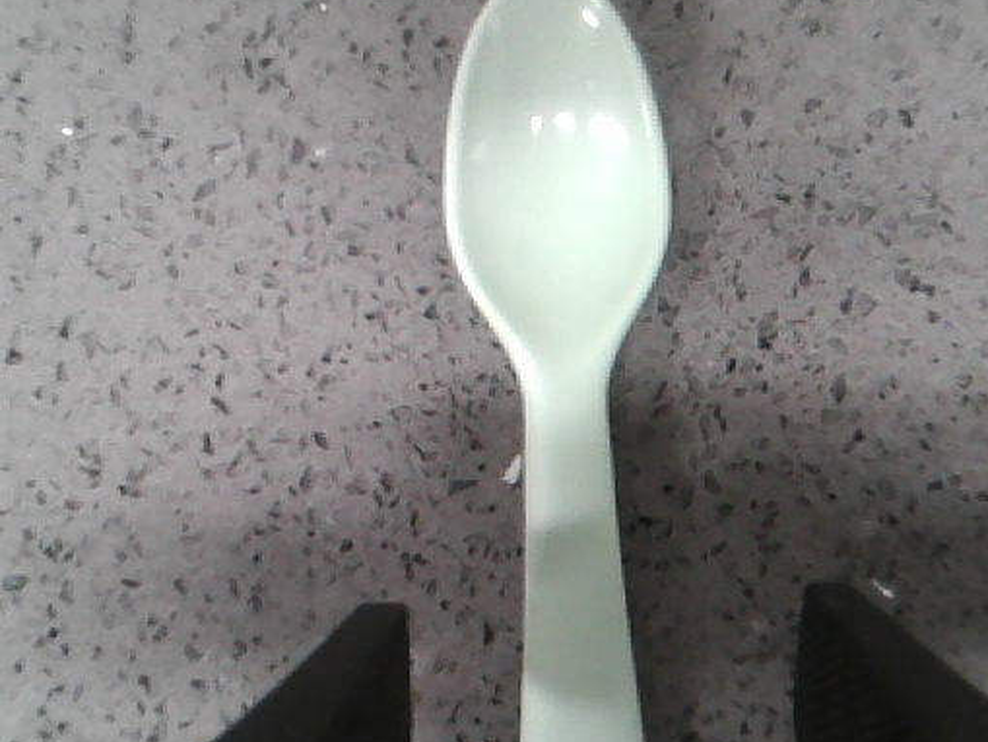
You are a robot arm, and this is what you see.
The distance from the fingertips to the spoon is 7.4 centimetres.
